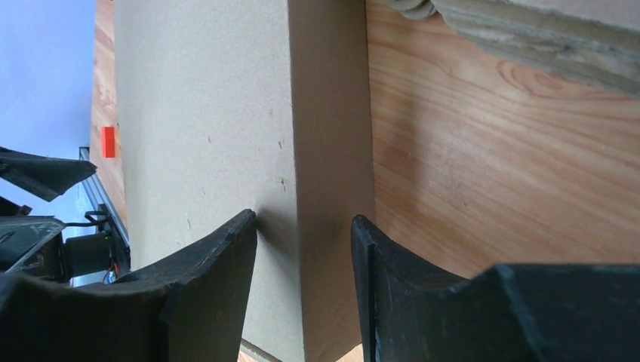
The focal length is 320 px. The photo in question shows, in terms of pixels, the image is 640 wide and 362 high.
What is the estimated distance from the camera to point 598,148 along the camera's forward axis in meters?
0.110

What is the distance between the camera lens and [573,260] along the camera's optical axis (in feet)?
0.384

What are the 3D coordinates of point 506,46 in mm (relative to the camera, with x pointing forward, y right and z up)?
(107, 63, 44)

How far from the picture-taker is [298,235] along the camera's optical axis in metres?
0.129

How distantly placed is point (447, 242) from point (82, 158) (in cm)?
81.2

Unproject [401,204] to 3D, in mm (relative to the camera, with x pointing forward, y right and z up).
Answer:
(165, 43, -13)

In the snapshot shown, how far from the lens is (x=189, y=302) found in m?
0.073

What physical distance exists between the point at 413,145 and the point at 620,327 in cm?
13.2

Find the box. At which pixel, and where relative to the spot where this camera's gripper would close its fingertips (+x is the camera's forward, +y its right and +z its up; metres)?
(204, 113), offset (0.025, -0.055, 0.053)

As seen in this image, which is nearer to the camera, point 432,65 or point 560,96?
point 560,96

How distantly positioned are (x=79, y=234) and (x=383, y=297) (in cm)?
69.5

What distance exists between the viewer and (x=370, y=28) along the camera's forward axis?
0.563 feet

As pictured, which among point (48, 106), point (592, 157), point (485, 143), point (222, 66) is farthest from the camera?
point (48, 106)

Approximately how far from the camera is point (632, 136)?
0.105 m

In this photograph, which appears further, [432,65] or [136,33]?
[136,33]

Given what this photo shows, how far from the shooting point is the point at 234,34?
0.151m

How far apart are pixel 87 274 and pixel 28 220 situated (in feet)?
0.945

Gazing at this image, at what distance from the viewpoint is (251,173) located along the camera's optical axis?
0.147 meters
